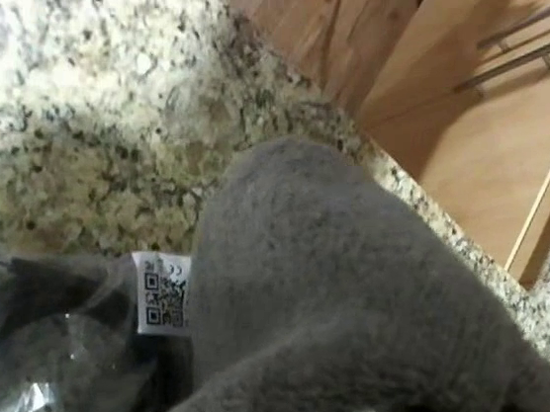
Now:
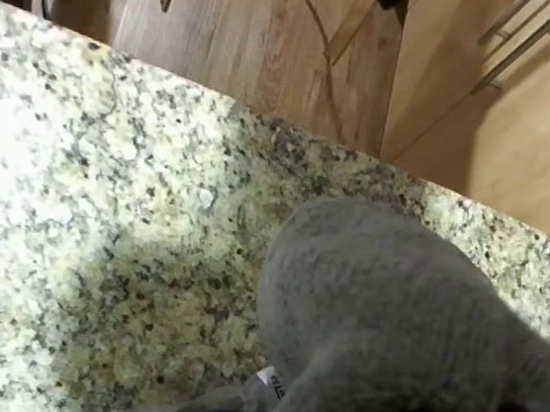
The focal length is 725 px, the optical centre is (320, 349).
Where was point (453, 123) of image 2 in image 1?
[429, 114]
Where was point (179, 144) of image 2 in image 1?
[134, 0]
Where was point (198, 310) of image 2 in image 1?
[95, 172]
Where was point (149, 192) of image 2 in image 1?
[86, 34]
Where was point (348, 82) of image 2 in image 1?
[348, 40]
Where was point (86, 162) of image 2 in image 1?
out of view
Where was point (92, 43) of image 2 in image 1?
out of view
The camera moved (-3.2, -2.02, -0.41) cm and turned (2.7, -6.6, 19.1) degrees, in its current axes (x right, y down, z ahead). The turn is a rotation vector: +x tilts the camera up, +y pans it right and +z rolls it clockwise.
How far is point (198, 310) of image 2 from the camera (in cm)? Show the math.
In image 1: (95, 172)
Lens distortion: small
Corrected for the turn = (95, 172) rotated by (-2.7, 6.6, -19.1) degrees = (146, 279)
Parallax in x = 146 - 198 = -52 px
Pixels from centre = 146 - 320 = -174 px
Depth = (focal length * move right - pixels from centre * move ahead) / parallax = (725 * (-3.2) - (-174) * (-0.41)) / (-52) = (-2320 - 71.34) / (-52) = -2391.34 / (-52) = 46.0 cm
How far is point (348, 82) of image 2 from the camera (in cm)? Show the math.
In image 1: (348, 40)
Lens distortion: small
Corrected for the turn = (348, 40) rotated by (-2.7, 6.6, -19.1) degrees = (333, 72)
Parallax in x = 333 - 348 = -15 px
Pixels from centre = 333 - 320 = 13 px
Depth = (focal length * move right - pixels from centre * move ahead) / parallax = (725 * (-3.2) - 13 * (-0.41)) / (-15) = (-2320 - (-5.33)) / (-15) = -2314.67 / (-15) = 154.3 cm
